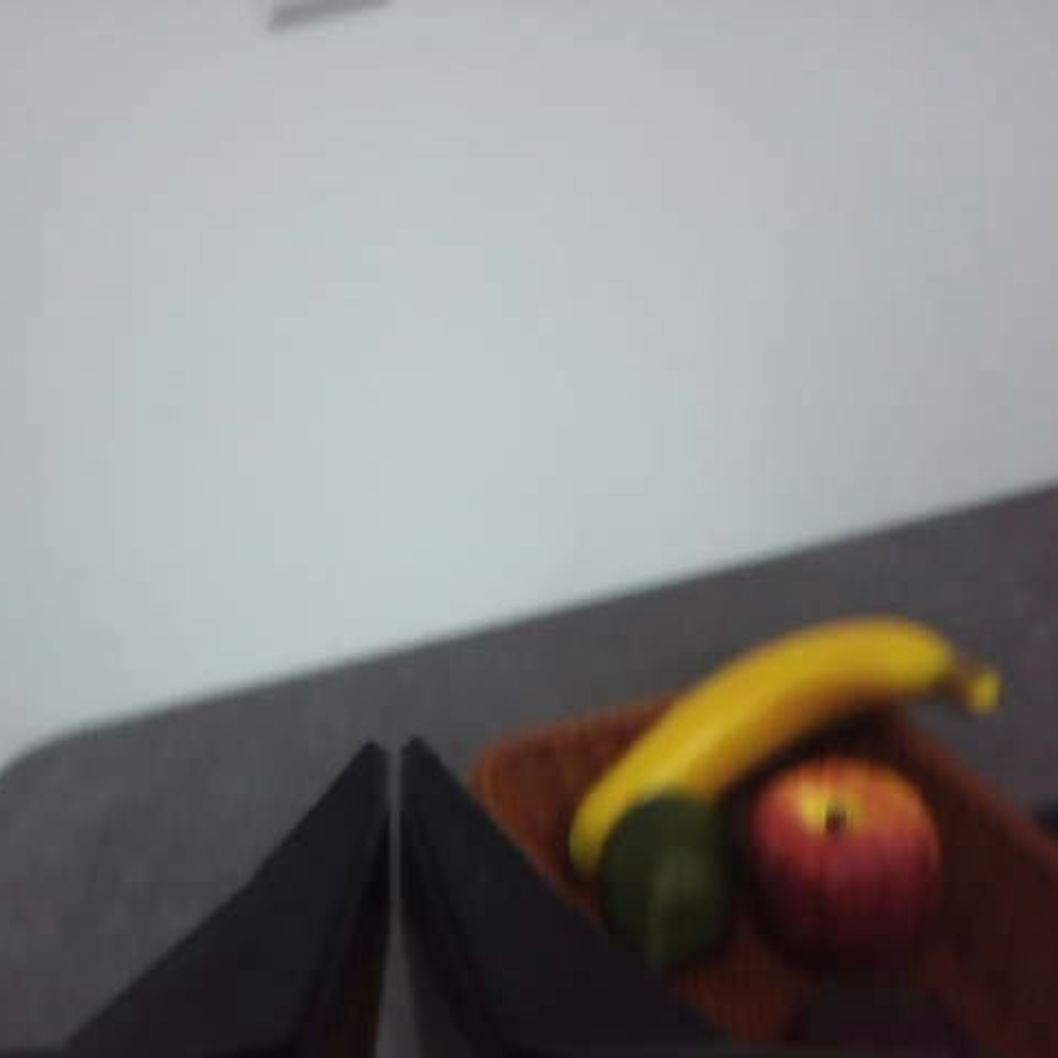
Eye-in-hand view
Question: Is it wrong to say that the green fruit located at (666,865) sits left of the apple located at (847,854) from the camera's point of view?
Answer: no

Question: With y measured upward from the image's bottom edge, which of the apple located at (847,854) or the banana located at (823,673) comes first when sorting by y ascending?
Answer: the apple

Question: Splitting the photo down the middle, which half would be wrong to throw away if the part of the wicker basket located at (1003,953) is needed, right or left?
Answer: right

